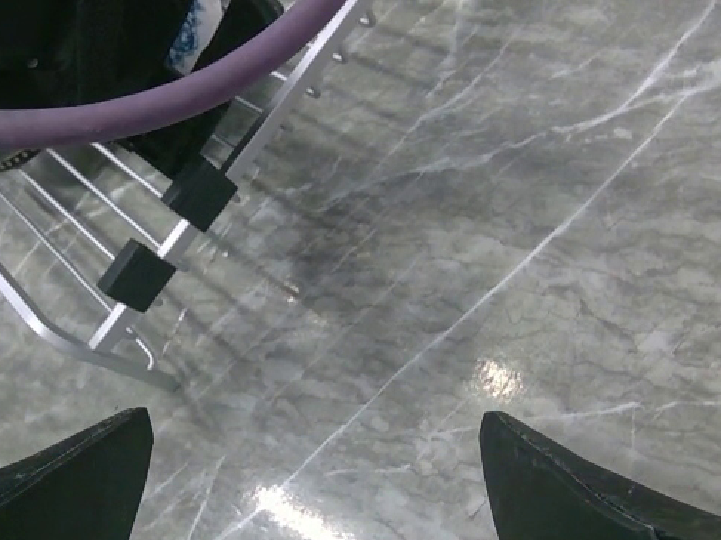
Distance of the dish rack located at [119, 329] from the gripper fingertips? A rough figure will do. Reply in plain English.
Answer:
Straight-line range from the fingertips to the dish rack: 193 mm.
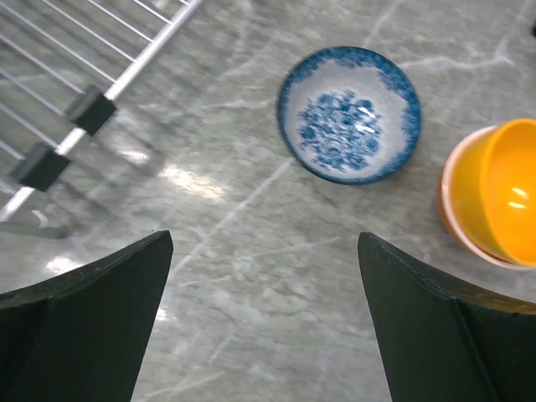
Distance of the white-and-blue bowl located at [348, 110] from the gripper fingertips? A rough figure will do. Reply in plain English.
Answer:
Straight-line range from the fingertips to the white-and-blue bowl: 206 mm.
